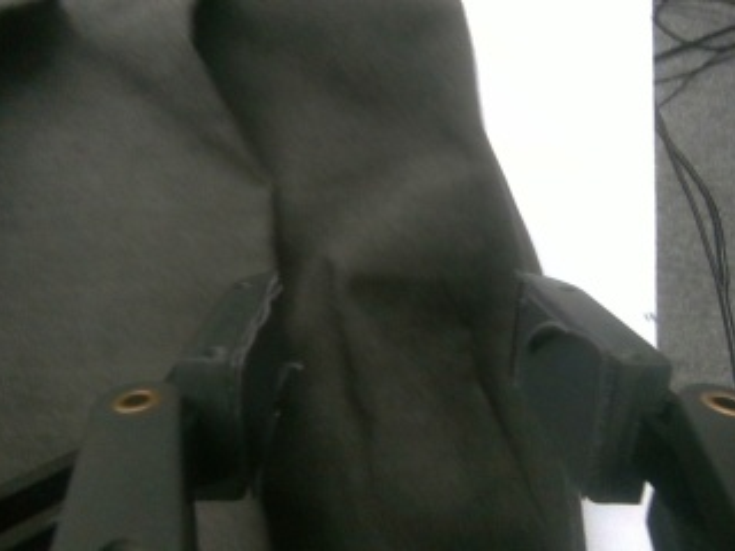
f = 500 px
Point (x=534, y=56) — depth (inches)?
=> 8.2
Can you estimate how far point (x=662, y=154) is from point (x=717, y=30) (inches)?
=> 12.3
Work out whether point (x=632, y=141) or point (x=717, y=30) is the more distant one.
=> point (x=717, y=30)
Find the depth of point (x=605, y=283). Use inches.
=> 7.1
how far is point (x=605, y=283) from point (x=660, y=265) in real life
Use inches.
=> 31.5
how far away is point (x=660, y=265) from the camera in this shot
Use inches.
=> 34.0
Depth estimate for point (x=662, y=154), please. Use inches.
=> 36.3
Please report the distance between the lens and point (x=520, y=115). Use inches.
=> 7.9
